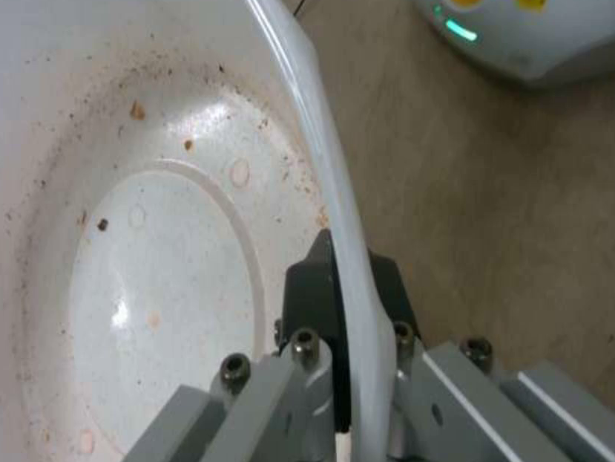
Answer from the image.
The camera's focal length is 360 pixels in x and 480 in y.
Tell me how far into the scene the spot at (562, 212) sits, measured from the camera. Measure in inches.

27.4 in

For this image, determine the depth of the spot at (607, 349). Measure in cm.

67.2 cm

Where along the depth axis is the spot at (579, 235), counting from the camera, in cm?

68.5 cm

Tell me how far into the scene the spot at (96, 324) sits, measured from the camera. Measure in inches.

7.8 in

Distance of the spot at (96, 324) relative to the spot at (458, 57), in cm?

80.1 cm

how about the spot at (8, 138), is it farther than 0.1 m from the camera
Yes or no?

yes

